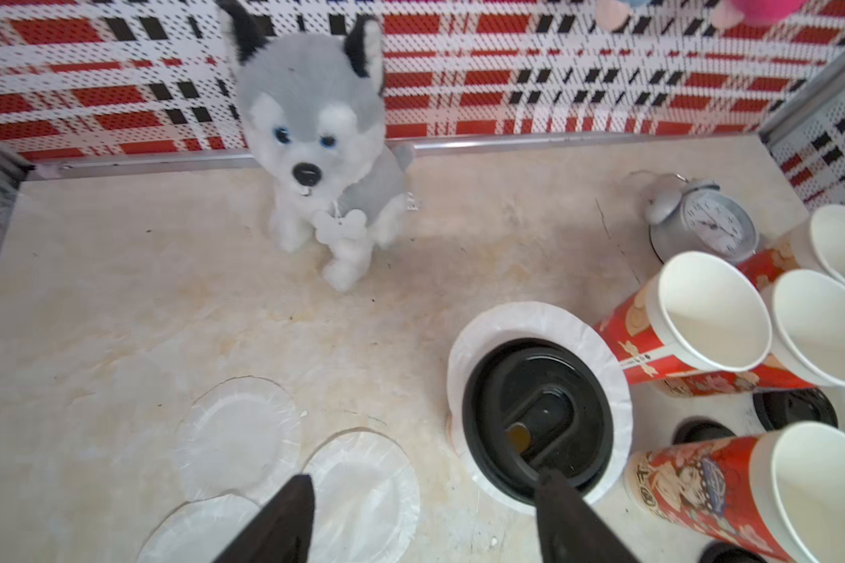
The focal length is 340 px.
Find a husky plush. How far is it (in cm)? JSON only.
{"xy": [311, 146], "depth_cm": 26.2}
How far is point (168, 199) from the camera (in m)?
0.434
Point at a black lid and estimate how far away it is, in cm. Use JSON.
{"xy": [536, 413], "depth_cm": 19.5}
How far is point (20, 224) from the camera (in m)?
0.401
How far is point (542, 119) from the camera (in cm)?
56.8
